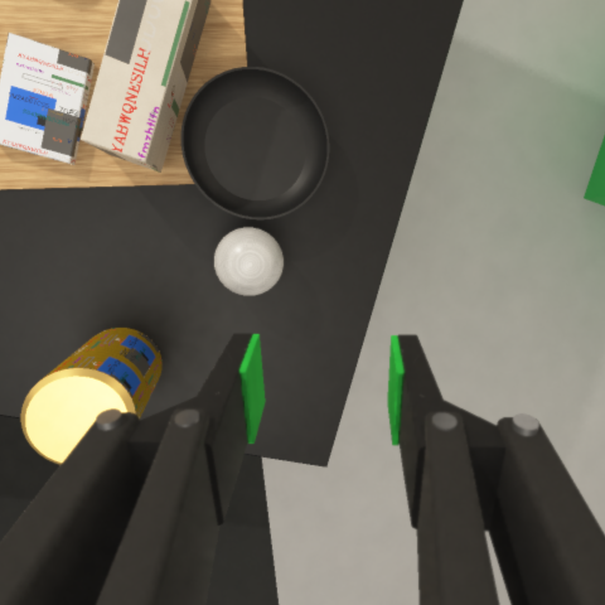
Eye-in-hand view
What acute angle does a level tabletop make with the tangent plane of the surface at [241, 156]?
about 0 degrees
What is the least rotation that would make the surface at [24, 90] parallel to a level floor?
about 0 degrees
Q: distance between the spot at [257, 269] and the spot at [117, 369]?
about 5 inches
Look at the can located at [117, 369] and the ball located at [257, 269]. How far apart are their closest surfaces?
about 3 inches
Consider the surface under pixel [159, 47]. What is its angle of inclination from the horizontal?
about 0 degrees
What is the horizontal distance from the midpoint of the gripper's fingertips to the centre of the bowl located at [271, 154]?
about 4 inches
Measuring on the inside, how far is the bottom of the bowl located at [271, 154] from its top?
about 1 inch
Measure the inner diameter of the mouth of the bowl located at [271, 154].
about 4 inches
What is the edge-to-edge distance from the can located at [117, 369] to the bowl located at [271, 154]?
about 5 inches
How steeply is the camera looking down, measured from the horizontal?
about 77 degrees
